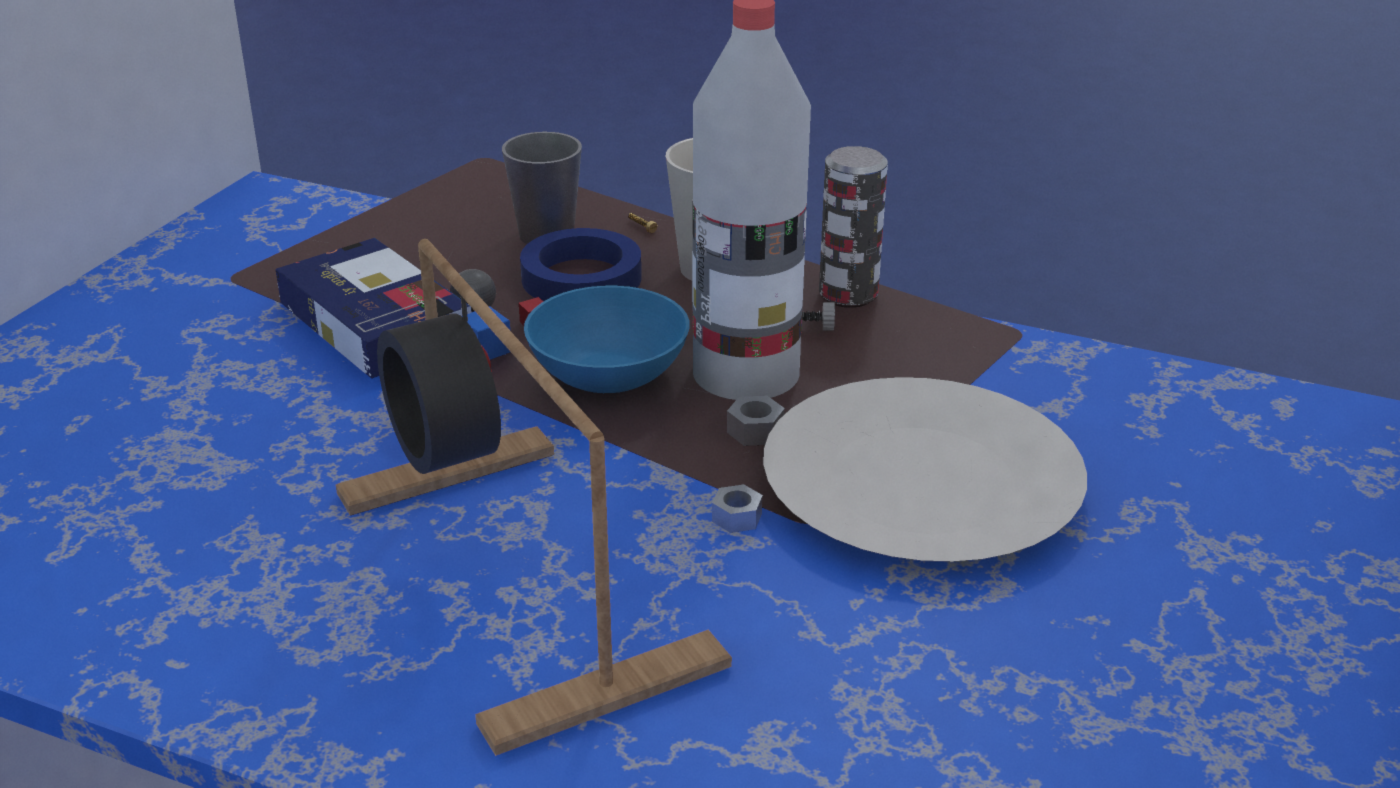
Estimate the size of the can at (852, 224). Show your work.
True size ≈ 14.1 cm
Edges: (847, 307), (857, 146)
Apparent size = √((857 − 847)² + (307 − 146)²) = 161 px
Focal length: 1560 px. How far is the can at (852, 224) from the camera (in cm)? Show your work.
Distance = focal length × true size / apparent size = 1560 × 14.1 / 161 = 136.6 cm
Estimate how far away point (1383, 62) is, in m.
4.09
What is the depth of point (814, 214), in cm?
330.6
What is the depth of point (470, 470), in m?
1.15
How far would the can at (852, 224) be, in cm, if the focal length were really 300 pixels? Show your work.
Distance = focal length × true size / apparent size = 300 × 14.1 / 161 = 26.3 cm
